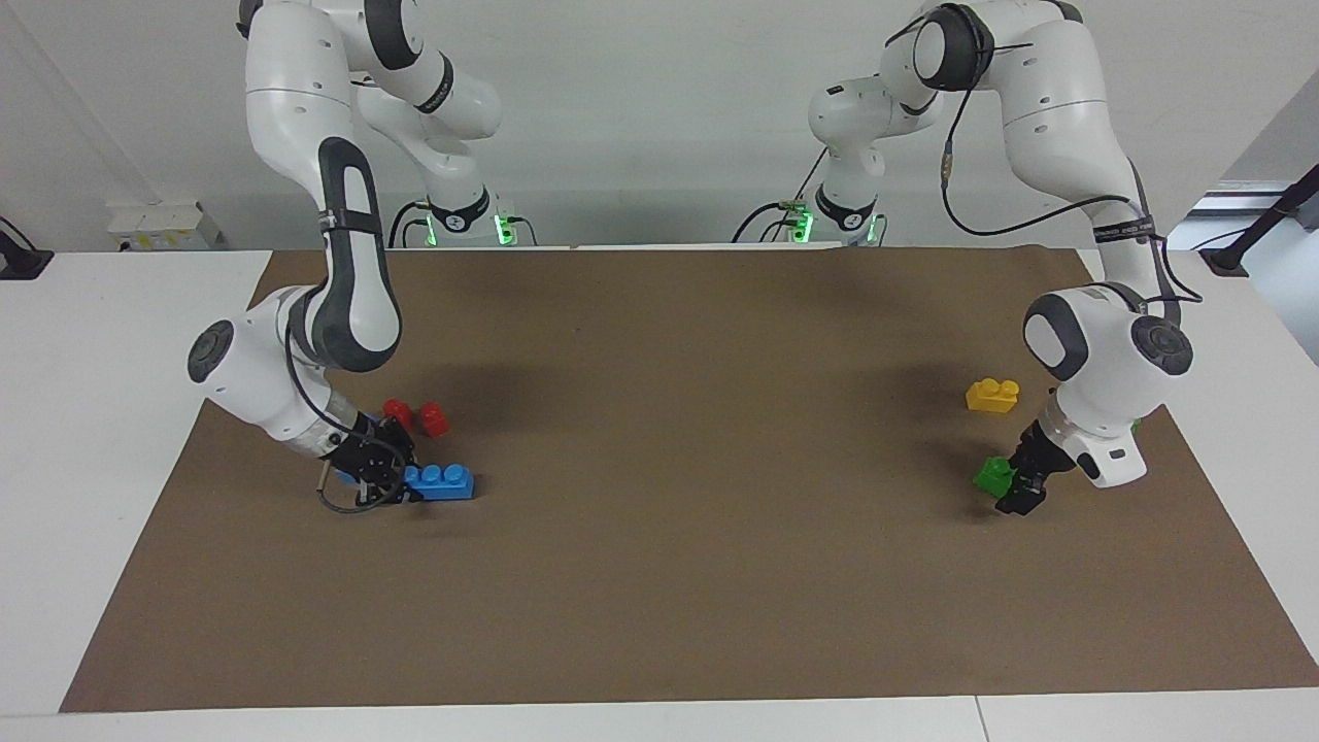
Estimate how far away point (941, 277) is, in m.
1.209
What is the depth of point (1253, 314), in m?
1.190
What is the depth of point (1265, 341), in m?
1.155
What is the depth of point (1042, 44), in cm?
73.5
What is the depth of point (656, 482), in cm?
96.0
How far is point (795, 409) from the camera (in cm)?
104.0
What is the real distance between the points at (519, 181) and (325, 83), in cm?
116.9
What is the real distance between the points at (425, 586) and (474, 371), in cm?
36.1
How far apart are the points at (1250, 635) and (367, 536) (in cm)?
121.3
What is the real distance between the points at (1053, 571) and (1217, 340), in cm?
62.3
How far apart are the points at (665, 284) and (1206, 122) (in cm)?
175.5
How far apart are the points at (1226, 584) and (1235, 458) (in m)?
0.233
